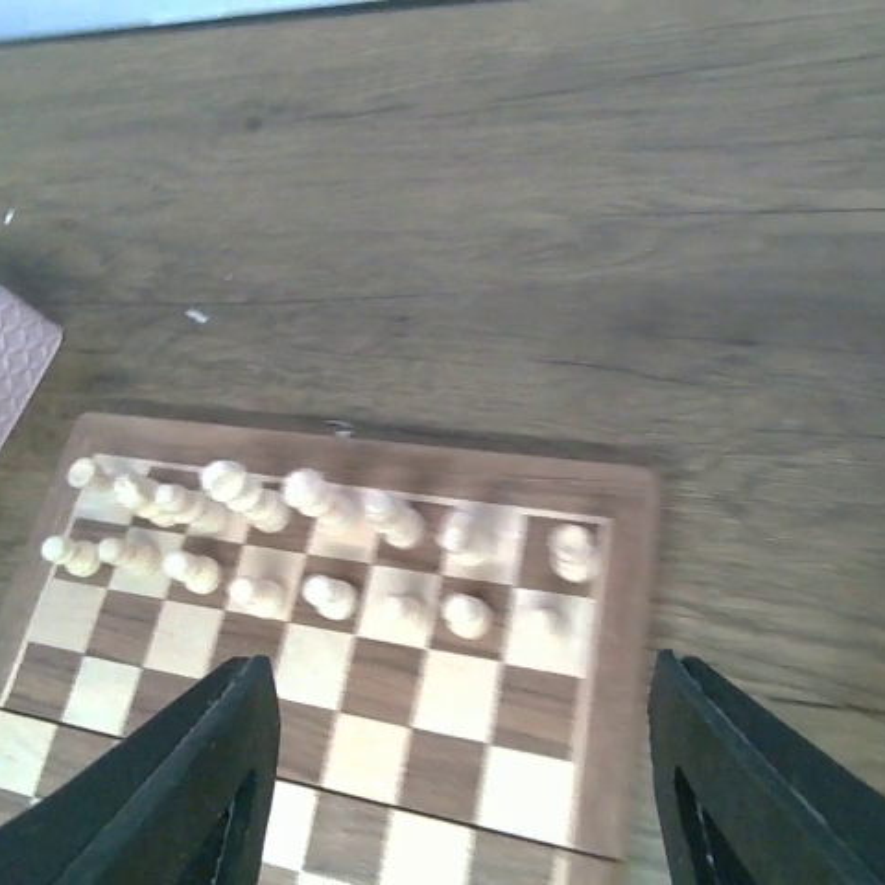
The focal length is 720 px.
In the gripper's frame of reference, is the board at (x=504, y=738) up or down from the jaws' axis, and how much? Down: 141 millimeters
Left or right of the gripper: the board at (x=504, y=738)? Right
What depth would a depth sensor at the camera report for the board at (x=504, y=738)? 266 millimeters
